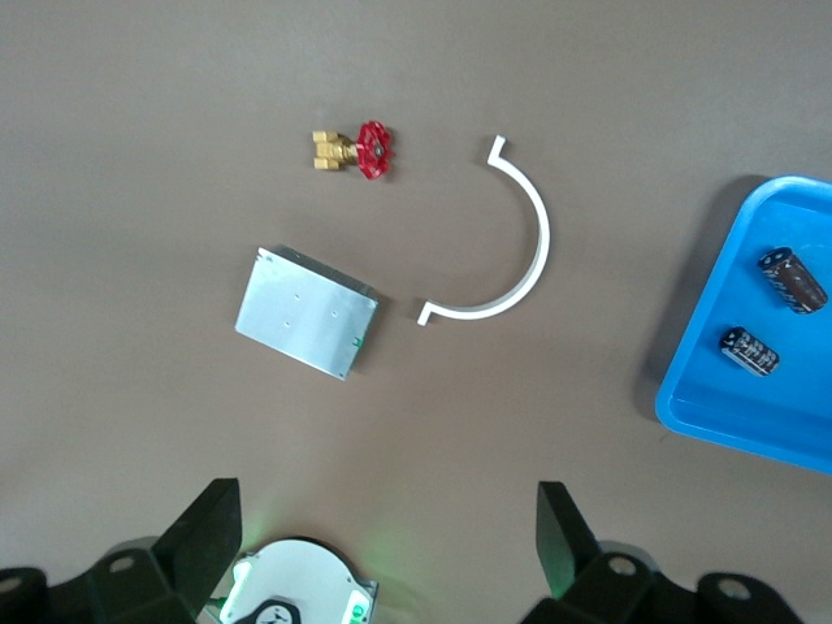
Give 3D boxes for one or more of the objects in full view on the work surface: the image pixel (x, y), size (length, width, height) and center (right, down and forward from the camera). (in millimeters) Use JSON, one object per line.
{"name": "brass valve", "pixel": [371, 151], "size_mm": [75, 48, 48], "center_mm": [-61, -155, 476]}

